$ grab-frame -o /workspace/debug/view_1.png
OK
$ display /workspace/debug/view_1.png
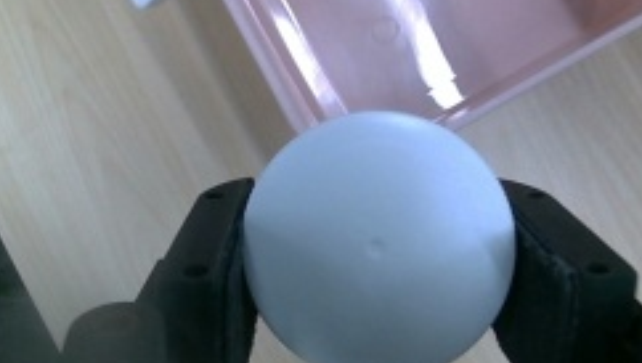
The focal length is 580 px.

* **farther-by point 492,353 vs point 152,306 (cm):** 22
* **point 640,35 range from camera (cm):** 28
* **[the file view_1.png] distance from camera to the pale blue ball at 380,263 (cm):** 8
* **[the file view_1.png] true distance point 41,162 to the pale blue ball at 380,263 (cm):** 27
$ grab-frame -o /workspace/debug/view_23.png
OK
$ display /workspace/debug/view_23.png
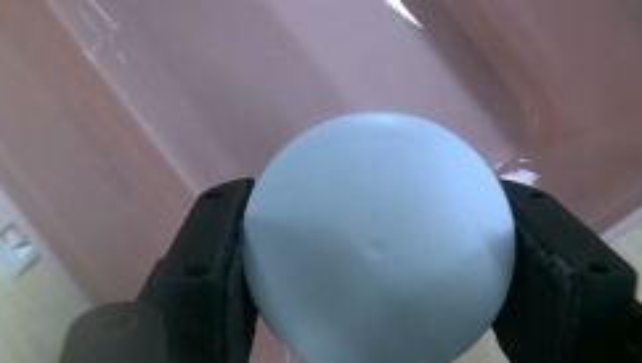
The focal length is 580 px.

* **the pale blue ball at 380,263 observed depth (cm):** 8
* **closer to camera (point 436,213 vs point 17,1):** point 436,213
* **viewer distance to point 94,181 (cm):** 20
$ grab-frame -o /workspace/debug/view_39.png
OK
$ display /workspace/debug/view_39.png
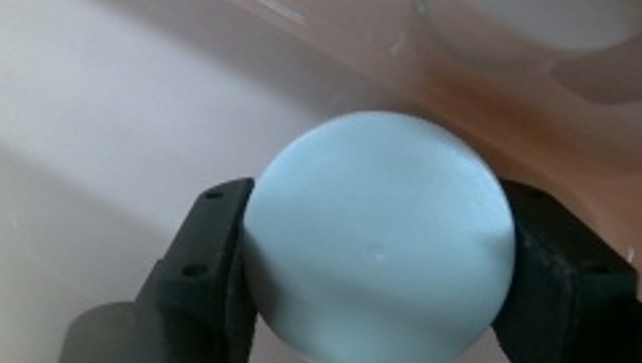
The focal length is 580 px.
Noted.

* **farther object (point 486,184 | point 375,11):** point 375,11
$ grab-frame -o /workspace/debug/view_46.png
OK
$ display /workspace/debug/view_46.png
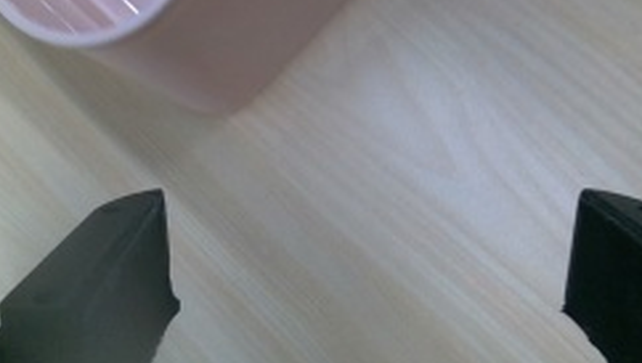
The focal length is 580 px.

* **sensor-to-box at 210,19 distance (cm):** 15
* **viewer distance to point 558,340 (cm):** 24
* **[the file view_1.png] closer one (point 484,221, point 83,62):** point 484,221
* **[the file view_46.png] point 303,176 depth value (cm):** 25
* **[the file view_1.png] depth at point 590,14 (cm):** 28
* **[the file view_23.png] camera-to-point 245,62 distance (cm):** 26
